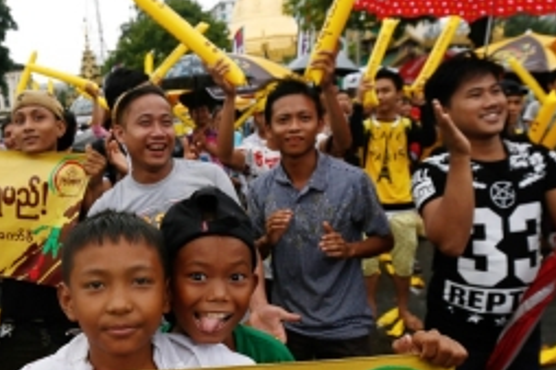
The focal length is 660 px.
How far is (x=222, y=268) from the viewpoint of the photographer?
1825mm

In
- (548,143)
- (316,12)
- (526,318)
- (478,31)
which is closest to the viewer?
(526,318)

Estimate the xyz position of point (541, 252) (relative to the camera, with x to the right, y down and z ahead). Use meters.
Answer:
(1.07, 0.31, 3.05)

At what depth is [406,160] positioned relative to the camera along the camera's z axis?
21.0ft

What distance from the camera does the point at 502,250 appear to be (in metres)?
2.83

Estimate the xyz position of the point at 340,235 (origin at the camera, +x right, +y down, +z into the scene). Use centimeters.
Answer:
(27, 24, 315)

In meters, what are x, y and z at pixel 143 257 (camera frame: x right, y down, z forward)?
(-0.34, 0.18, 1.63)

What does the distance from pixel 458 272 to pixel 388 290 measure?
14.7 feet

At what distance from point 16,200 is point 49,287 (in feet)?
1.82

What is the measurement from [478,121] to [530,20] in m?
55.0

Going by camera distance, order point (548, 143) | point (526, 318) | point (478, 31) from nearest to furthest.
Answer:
1. point (526, 318)
2. point (548, 143)
3. point (478, 31)

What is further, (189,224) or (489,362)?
(489,362)

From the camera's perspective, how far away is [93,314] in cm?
156

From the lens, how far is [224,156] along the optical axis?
4139 millimetres

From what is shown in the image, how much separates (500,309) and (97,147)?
2071 millimetres

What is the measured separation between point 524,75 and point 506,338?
4368 mm

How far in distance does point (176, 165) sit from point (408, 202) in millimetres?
3718

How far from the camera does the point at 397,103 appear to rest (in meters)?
6.54

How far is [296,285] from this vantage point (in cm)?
317

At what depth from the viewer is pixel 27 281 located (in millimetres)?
3291

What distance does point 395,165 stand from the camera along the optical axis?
633 cm

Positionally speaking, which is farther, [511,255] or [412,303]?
[412,303]

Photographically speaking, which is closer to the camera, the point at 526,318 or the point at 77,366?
the point at 77,366
